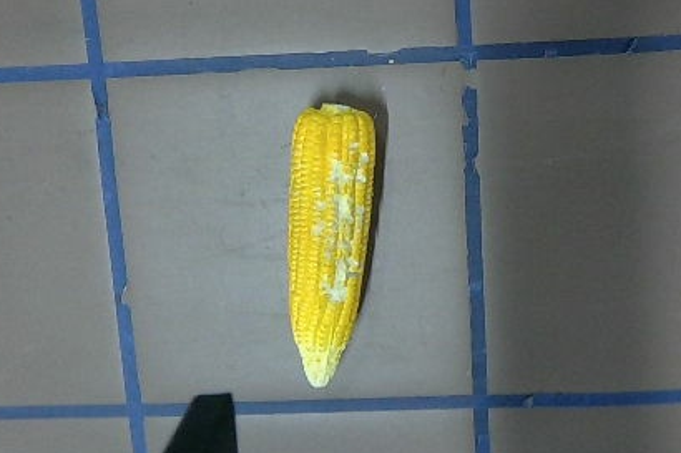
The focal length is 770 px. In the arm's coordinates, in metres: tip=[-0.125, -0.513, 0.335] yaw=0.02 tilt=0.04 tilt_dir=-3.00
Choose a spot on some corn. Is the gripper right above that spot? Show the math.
Corn: pixel (331, 166)
Going straight down, the gripper lands at: (446, 160)
Gap right in the image: about -0.068 m
Gap up in the image: about 0.004 m
Image right, in the arm's axes = (cos(yaw), sin(yaw)) = (cos(0.02), sin(0.02)) = (1.000, 0.020)
Image up, in the arm's axes = (-sin(yaw), cos(yaw)) = (-0.020, 1.000)
Move = gap right * image right + gap up * image up = -0.068 * (1.000, 0.020) + 0.004 * (-0.020, 1.000) = (-0.068, 0.003) m
Goal = tip + move = (-0.125, -0.513) + (-0.068, 0.003) = (-0.193, -0.510) m
Length of the move = sqrt((-0.068)^2 + 0.003^2) = 0.068 m
Lined up (within 0.02 m)? 0.068 >= 0.02, so no
